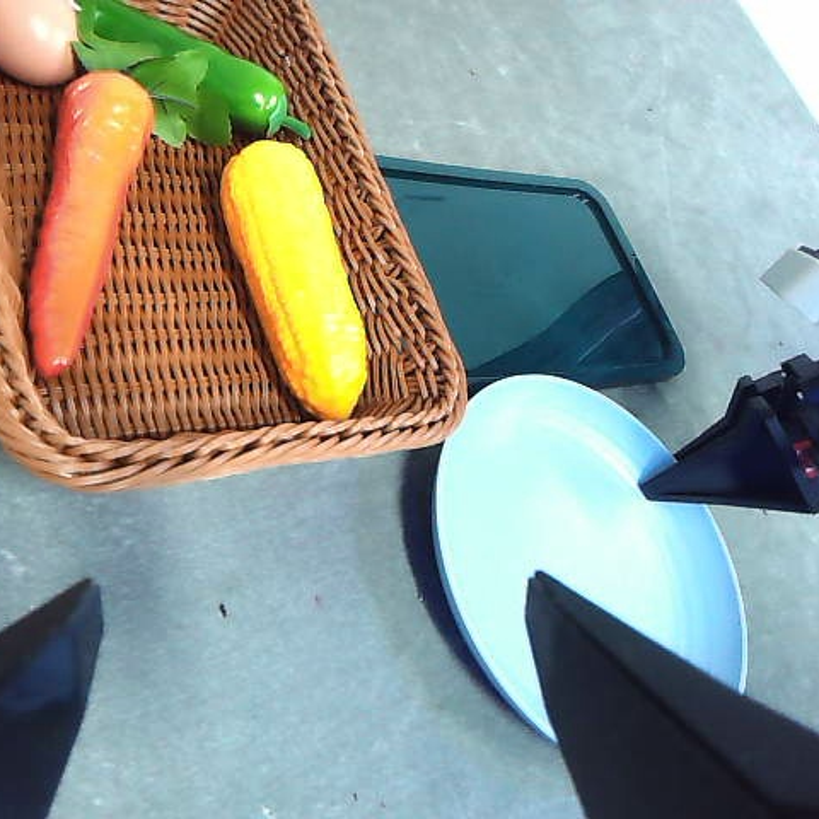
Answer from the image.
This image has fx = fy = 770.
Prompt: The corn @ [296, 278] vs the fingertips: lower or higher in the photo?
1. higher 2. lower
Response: 1. higher

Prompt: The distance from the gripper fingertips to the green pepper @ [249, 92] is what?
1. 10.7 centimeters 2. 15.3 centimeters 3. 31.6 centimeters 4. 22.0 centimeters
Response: 3. 31.6 centimeters

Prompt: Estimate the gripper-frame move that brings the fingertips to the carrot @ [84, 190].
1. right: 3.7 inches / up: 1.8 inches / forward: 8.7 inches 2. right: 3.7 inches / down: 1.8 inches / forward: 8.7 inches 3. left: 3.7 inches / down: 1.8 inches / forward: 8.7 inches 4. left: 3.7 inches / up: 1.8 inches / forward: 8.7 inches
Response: 4. left: 3.7 inches / up: 1.8 inches / forward: 8.7 inches

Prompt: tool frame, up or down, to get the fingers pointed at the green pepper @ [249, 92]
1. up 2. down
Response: 1. up

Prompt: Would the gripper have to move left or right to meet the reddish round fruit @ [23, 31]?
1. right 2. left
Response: 2. left

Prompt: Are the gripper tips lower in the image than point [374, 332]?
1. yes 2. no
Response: 1. yes

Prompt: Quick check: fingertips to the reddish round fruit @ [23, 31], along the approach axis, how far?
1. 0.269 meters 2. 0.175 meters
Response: 1. 0.269 meters

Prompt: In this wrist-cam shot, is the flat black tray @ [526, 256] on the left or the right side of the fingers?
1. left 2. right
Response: 2. right

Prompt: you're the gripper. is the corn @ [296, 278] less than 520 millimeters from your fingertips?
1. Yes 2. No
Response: 1. Yes

